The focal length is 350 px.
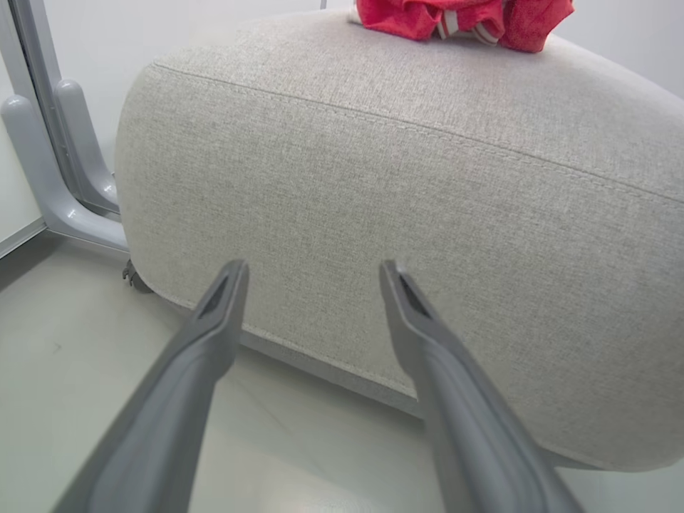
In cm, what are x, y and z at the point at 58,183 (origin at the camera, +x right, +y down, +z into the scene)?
(-39.4, -10.1, 45.2)

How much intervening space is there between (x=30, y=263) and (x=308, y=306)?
48.5 cm

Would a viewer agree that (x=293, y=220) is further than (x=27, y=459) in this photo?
No

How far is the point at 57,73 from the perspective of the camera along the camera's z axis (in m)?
0.415

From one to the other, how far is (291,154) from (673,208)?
0.223 metres

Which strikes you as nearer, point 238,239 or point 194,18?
point 238,239

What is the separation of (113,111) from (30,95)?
0.444 ft

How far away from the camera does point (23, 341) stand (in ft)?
1.312

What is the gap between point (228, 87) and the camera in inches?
9.23

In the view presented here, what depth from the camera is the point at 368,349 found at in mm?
290

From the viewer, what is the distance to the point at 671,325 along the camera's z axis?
20.4 cm

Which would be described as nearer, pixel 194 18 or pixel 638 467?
pixel 638 467

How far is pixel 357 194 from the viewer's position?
22.3 cm

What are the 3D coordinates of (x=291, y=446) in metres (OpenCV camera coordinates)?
(-0.054, 0.204, 0.375)

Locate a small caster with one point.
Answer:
[133, 273]

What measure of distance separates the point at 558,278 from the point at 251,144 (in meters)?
0.210

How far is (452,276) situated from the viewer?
0.229m

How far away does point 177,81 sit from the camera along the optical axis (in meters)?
0.245
